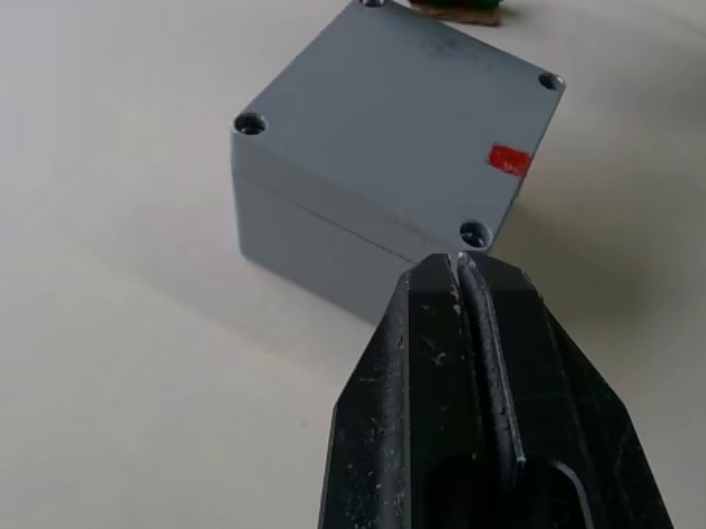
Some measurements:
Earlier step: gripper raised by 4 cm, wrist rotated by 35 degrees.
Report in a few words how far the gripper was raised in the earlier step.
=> 4 cm
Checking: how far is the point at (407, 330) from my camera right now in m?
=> Approx. 0.07 m
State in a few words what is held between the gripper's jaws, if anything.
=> Nothing
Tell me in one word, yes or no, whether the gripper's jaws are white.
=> No
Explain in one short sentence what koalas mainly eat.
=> Koalas mainly eat eucalyptus leaves.
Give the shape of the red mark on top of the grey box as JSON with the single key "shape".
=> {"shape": "rectangle"}
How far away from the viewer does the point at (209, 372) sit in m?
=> Approx. 0.18 m
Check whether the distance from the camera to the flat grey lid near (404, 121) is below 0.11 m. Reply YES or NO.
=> NO
